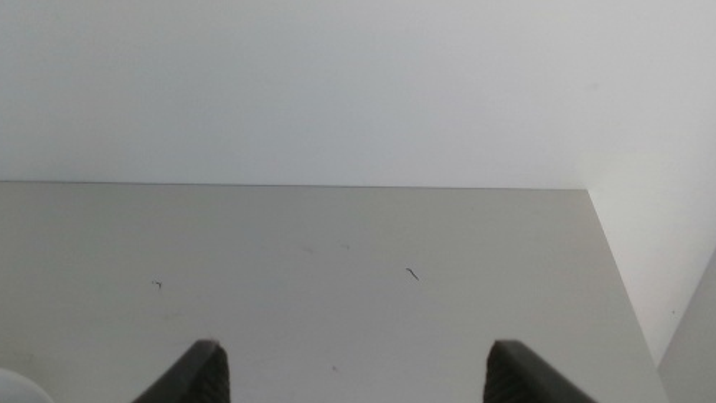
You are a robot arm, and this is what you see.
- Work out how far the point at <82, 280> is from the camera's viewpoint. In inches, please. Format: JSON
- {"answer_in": 21.4}
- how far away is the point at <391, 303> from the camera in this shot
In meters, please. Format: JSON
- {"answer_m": 0.519}
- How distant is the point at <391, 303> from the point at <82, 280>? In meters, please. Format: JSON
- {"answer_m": 0.264}
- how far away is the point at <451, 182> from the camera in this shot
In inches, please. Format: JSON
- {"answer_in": 25.0}
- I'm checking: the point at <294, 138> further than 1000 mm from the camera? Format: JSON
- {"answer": false}
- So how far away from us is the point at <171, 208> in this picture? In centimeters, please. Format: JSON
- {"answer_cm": 62.1}
